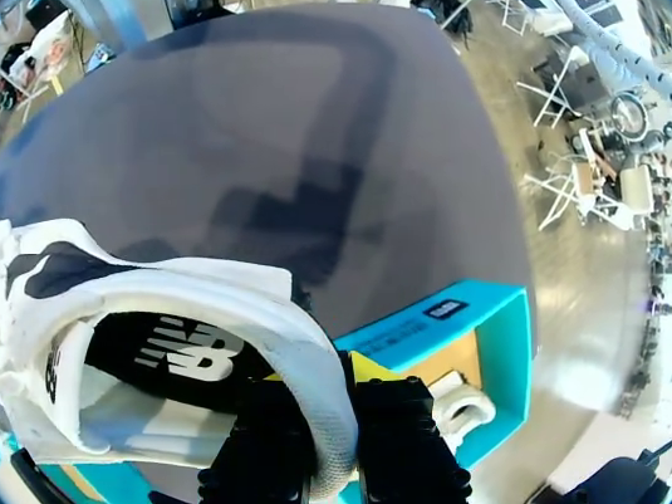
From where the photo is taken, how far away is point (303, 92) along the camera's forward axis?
377 millimetres

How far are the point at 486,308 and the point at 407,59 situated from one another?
1.607ft

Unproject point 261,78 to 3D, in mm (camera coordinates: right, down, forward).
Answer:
(-123, -286, 359)

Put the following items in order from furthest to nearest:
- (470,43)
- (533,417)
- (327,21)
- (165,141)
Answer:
(533,417) → (470,43) → (327,21) → (165,141)

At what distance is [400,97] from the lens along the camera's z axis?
42.1 cm

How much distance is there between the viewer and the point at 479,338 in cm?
44.6

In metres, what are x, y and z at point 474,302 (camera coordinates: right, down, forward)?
(0.198, 0.072, 0.339)

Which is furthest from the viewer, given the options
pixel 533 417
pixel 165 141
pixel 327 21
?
pixel 533 417

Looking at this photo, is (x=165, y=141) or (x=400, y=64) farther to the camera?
(x=400, y=64)

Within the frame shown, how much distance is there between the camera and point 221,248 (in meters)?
0.350

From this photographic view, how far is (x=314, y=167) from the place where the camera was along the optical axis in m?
0.382

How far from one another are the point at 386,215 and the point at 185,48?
1.590ft

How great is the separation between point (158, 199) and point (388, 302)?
15.31 inches

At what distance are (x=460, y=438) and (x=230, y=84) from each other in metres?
0.692

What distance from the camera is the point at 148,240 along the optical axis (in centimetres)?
32.0

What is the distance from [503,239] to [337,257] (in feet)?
1.189

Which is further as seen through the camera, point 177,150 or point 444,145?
point 444,145

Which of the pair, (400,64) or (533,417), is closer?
(400,64)

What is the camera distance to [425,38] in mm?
445

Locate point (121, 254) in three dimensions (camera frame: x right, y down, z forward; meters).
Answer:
(-0.326, 0.004, 0.307)

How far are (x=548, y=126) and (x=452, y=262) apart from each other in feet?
8.264

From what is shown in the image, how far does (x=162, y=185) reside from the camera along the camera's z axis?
0.325 m

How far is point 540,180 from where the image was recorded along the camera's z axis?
1616 millimetres
